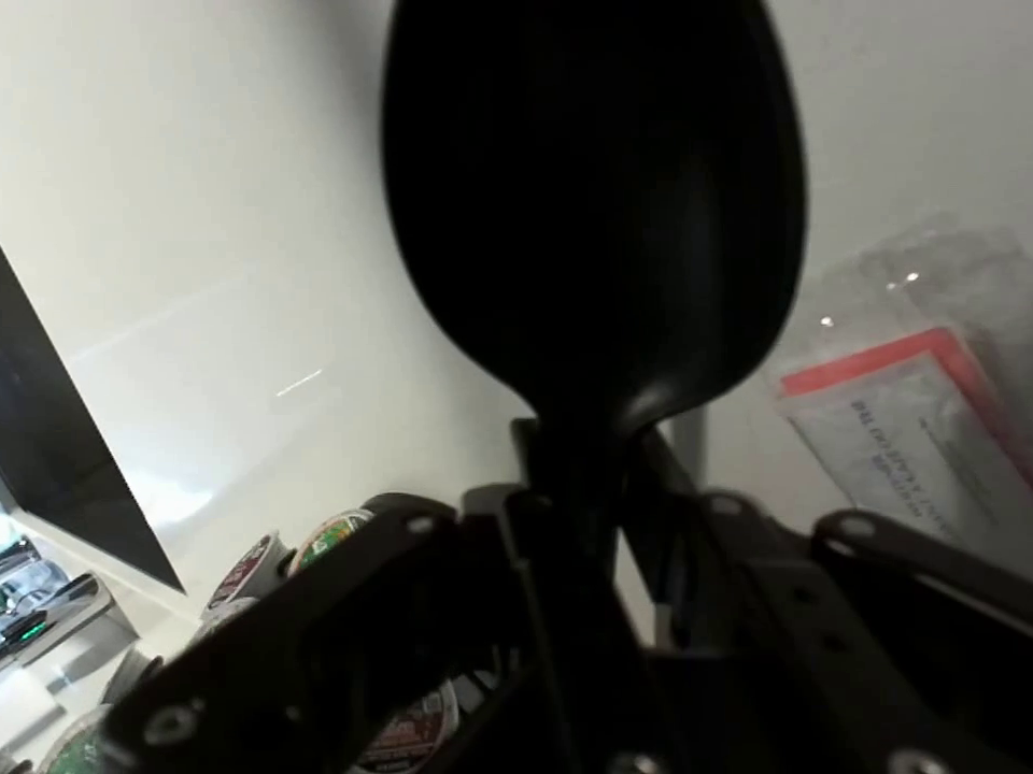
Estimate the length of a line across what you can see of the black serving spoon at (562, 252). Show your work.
True size ≈ 7.3 cm
Endpoints: (400, 252), (801, 252)
Apparent size = 801 - 400 = 401 px
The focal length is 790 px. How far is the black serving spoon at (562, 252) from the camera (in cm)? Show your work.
Distance from the camera = focal length * true size / apparent size = 790 * 7.3 / 401 = 14.4 cm
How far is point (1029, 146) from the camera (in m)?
0.15
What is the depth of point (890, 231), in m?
0.18
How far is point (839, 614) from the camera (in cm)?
9.4
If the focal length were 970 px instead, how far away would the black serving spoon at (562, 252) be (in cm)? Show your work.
Distance from the camera = focal length * true size / apparent size = 970 * 7.3 / 401 = 17.7 cm
